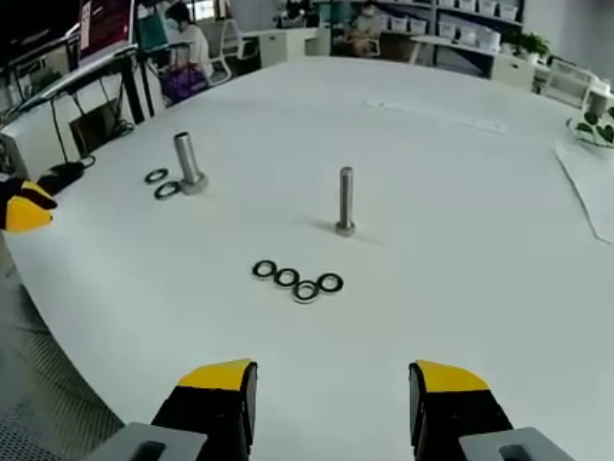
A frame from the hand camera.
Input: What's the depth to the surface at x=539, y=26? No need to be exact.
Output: Approx. 2712 millimetres.
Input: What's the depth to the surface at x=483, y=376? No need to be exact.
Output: Approx. 150 millimetres.
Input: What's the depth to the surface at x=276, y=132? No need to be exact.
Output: Approx. 448 millimetres.
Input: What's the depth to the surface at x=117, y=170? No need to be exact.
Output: Approx. 409 millimetres.
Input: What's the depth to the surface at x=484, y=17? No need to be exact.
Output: Approx. 3203 millimetres.
